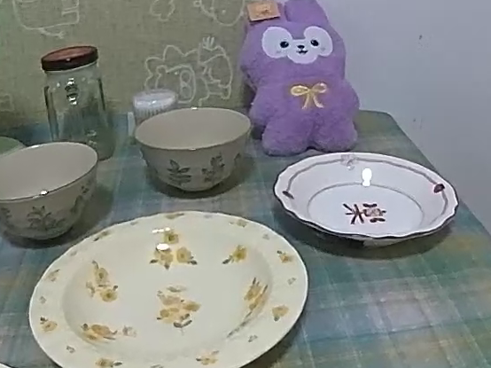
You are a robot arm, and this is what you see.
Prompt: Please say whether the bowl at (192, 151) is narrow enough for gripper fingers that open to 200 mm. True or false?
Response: True.

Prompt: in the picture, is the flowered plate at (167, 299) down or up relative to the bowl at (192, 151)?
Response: Down.

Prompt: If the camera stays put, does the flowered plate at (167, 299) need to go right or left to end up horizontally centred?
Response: Right.

